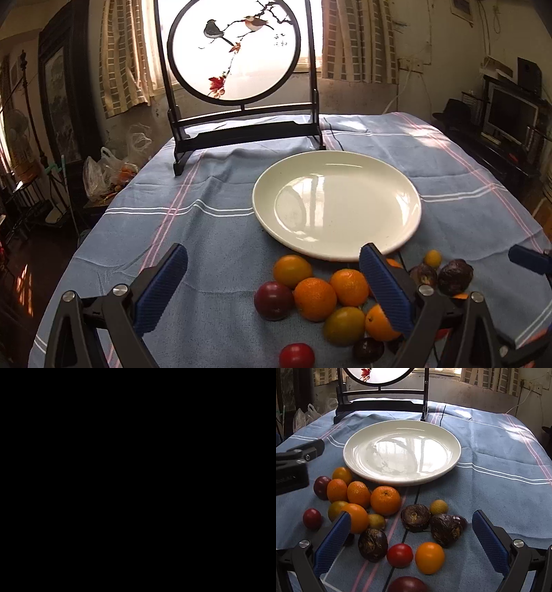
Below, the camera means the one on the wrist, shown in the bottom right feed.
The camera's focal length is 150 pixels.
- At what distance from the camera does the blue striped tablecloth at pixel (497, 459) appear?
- 33.9 cm
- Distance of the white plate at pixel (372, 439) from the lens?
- 37.2 cm
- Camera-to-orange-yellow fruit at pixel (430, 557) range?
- 14.7 cm
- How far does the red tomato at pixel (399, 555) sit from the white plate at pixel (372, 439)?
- 30.1 cm
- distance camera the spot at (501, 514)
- 21.9 cm
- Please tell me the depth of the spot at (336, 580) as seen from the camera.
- 13.6 cm
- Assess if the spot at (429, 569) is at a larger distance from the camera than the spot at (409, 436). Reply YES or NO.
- NO
